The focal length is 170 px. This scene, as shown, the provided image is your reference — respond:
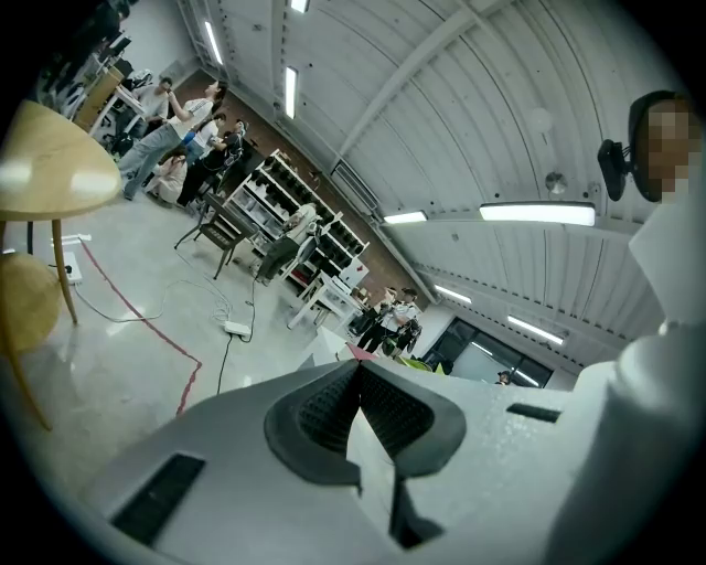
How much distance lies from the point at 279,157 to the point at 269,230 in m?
1.569

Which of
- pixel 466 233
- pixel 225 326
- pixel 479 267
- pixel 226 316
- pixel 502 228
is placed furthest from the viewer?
pixel 479 267

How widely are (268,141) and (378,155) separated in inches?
105.90

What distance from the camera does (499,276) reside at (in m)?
2.503

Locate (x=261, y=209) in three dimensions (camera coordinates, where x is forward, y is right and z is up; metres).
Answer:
(2.997, -1.893, 1.440)

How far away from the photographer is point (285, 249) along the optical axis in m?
2.235

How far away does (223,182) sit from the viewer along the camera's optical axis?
2.855 metres

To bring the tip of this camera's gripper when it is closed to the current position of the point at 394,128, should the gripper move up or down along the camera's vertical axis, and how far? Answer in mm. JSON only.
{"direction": "up", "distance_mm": 2083}

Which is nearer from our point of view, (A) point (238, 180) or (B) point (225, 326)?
(B) point (225, 326)

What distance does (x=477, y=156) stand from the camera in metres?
1.302

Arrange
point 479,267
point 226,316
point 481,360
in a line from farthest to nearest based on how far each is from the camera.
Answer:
point 481,360 > point 479,267 > point 226,316

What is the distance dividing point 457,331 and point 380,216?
4069 millimetres

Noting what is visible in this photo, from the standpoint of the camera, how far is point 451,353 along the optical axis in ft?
13.957

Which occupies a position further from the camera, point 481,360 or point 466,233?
point 481,360

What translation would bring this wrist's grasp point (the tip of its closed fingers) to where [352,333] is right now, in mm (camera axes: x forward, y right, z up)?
(3761, -65, -1247)

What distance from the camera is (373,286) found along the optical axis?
4.691 metres

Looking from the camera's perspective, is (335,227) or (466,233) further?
(335,227)

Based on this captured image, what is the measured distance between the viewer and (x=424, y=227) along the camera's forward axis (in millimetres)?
3277

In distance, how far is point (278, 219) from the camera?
10.375 feet

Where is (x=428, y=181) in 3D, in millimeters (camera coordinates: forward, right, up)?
(2165, 1102, 1470)

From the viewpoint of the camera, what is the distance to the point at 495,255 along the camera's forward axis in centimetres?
222.8

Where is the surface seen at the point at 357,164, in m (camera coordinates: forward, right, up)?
(3.033, 0.064, 2.361)

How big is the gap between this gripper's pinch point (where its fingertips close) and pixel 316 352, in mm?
431

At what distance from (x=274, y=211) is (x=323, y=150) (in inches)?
69.14

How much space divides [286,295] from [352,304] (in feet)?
4.205

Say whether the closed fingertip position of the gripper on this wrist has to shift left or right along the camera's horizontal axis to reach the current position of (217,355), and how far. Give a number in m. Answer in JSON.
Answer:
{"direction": "left", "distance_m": 0.895}

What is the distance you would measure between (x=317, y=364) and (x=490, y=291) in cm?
384.8
